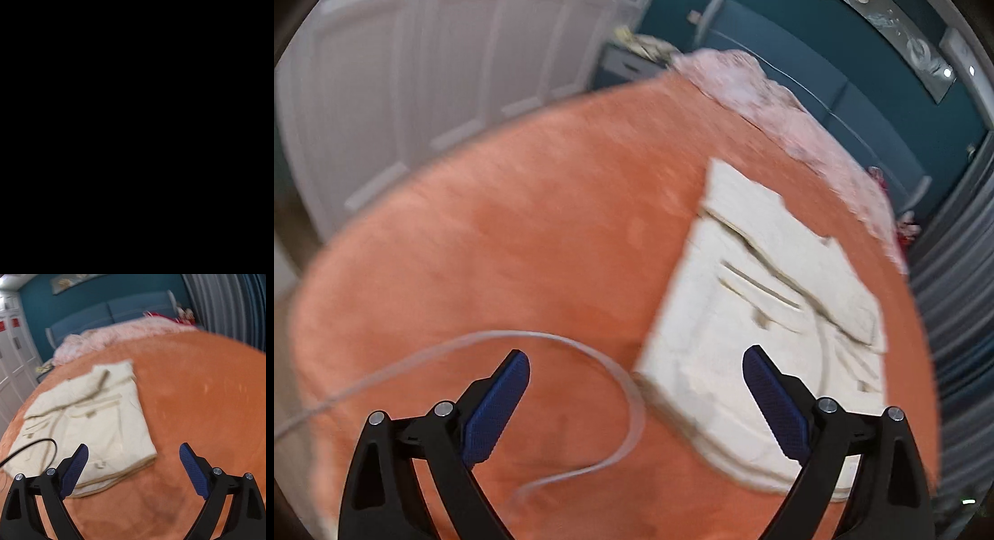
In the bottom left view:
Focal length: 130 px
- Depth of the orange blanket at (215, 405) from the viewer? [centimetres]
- 25.4 centimeters
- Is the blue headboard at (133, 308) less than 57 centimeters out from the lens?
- No
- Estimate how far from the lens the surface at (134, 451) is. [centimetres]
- 19.9 centimeters
